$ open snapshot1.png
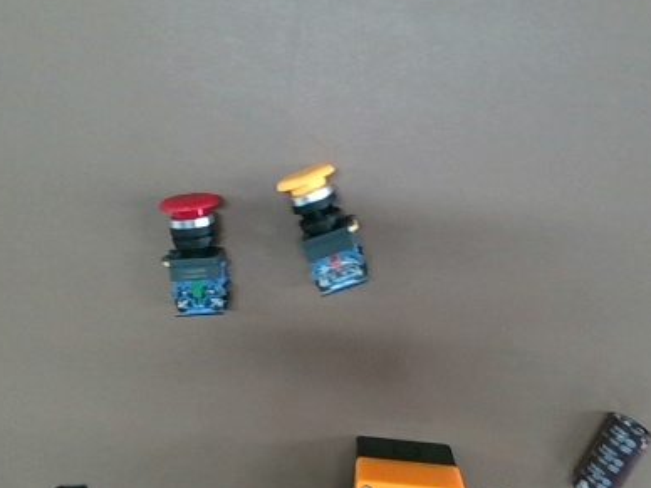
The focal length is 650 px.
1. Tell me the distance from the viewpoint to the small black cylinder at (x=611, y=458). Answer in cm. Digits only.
44.6
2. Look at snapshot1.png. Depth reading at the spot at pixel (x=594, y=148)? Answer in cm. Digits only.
42.8
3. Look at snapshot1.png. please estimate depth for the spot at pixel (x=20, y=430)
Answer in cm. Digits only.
48.1
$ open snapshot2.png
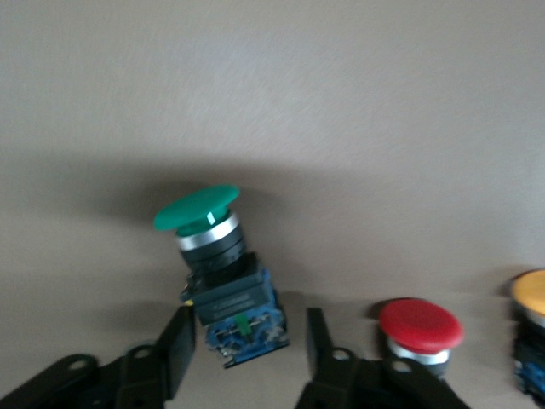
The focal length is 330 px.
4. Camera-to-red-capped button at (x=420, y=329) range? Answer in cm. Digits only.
16.5
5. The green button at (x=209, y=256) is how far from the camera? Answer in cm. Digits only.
14.5
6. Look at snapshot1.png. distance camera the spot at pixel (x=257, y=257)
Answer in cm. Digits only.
45.0
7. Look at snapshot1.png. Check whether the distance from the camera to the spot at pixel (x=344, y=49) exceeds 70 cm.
No.
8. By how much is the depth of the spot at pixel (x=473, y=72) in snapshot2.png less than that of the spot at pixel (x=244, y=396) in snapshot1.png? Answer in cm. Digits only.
30.3
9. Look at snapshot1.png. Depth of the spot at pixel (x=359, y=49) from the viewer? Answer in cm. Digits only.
42.1
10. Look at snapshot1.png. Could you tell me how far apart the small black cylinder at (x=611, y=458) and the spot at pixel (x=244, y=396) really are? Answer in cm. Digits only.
26.4
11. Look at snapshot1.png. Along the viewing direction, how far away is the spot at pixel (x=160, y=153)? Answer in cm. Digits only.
43.8
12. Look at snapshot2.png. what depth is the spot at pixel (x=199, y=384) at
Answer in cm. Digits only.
18.1
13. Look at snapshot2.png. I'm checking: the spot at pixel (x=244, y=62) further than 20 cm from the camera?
No.
